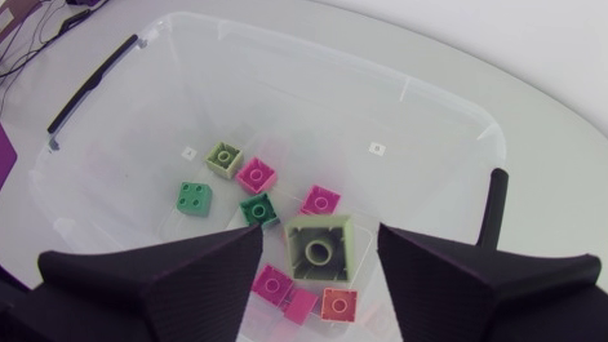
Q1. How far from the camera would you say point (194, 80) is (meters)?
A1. about 0.253 meters

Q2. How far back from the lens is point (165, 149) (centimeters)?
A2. about 35.6 centimeters

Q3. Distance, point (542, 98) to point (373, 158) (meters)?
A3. about 0.370 meters

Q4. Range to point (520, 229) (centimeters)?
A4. about 29.1 centimeters

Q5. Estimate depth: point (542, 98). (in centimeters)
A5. about 38.9 centimeters

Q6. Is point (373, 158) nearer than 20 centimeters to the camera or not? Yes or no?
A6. no

